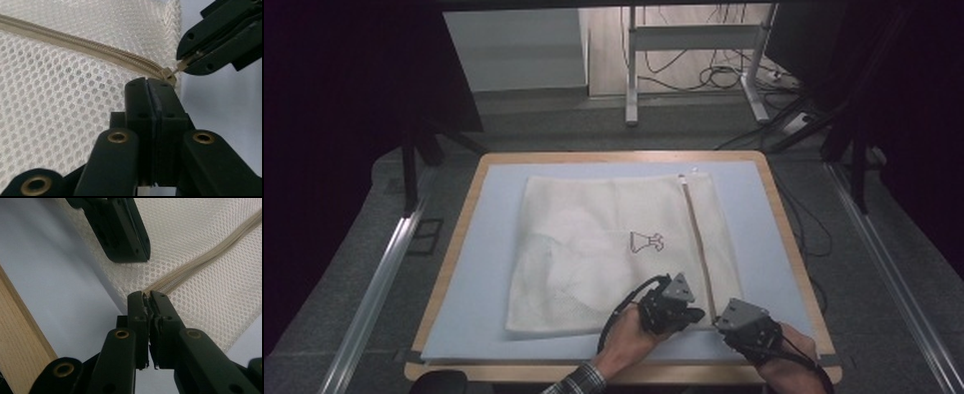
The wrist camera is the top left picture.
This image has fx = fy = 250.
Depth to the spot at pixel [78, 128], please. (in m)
Approx. 0.106m.

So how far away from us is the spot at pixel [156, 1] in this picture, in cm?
Approx. 17.6cm.

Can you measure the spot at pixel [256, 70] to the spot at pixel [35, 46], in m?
Approx. 0.139m.

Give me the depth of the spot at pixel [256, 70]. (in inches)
Approx. 6.6in.

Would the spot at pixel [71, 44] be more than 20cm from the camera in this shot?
No.

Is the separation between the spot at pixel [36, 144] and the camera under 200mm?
Yes.

